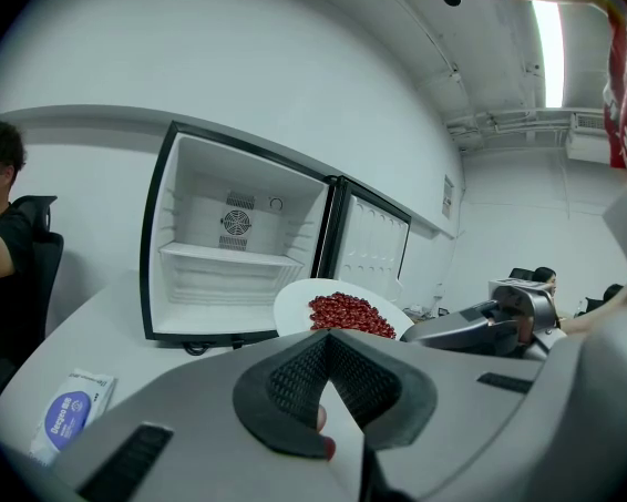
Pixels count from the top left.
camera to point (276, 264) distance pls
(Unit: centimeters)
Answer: 43.7 cm
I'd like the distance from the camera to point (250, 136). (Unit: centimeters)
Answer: 68.0 cm
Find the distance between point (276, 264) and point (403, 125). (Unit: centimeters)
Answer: 165.5 cm
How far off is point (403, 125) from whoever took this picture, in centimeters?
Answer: 117.3 cm
